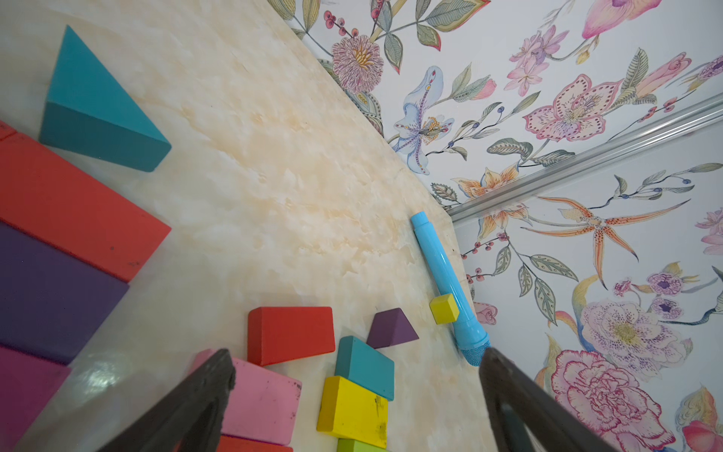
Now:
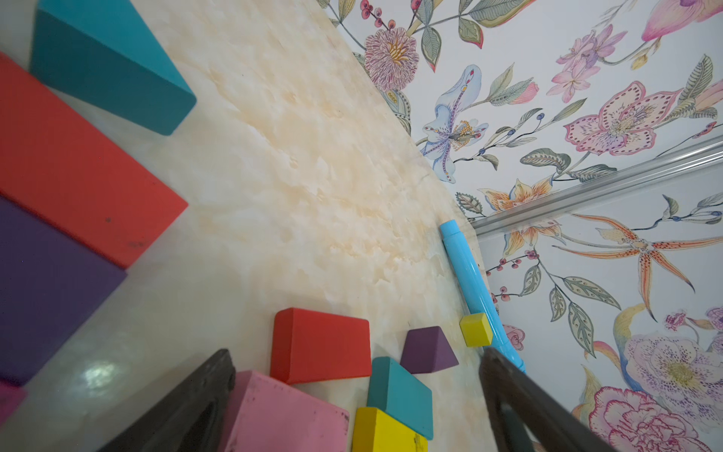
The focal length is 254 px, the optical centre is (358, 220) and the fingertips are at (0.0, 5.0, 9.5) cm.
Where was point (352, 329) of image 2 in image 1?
[317, 317]
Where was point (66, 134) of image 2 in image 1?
[74, 188]
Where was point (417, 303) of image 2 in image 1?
[385, 290]
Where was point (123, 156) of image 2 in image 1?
[115, 196]
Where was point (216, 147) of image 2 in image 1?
[192, 175]
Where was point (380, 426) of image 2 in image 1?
[342, 390]
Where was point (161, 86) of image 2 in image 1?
[143, 140]
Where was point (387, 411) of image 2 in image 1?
[350, 378]
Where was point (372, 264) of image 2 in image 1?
[340, 259]
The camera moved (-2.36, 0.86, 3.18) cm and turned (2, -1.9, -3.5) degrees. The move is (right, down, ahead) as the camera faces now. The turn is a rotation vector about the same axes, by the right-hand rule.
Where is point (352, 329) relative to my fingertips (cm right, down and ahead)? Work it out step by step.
In image 1: (317, 317)
Lens distortion: small
With the camera's turn undone = (317, 317) rotated by (-2, 1.9, 3.5) degrees = (319, 324)
Shift in x = 319 - 352 = -33 px
Pixels from centre = 319 - 358 = -39 px
Depth = (focal length · move right - pixels from centre · move ahead) / shift = (254 · (-2.36) - (-39) · 3.18) / (-33) = (-599.44 - (-124.02)) / (-33) = -475.42 / (-33) = 14.4 cm
Right of the camera ≈ -0.3 cm
Down from the camera ≈ 5.8 cm
From the fingertips = (right, down, depth) - fingertips = (-0.3, 5.8, 14.4) - (0.0, 5.0, 9.5) = (-0.3, 0.8, 4.9) cm
Between the fingers? no
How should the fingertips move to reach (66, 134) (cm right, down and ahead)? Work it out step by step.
In image 1: (74, 188)
Lens distortion: small
With the camera's turn undone = (74, 188) rotated by (-2, 1.9, 3.5) degrees = (96, 182)
Shift in y = 182 - 134 = 48 px
Pixels from centre = 182 - 220 = -38 px
Depth = (focal length · move down - pixels from centre · move ahead) / shift = (254 · 0.86 - (-38) · 3.18) / 48 = (218.44 - (-120.84)) / 48 = 339.28 / 48 = 7.1 cm
Right of the camera ≈ -8.1 cm
Down from the camera ≈ -2.2 cm
From the fingertips = (right, down, depth) - fingertips = (-8.1, -2.2, 7.1) - (0.0, 5.0, 9.5) = (-8.1, -7.2, -2.4) cm
Between the fingers? no
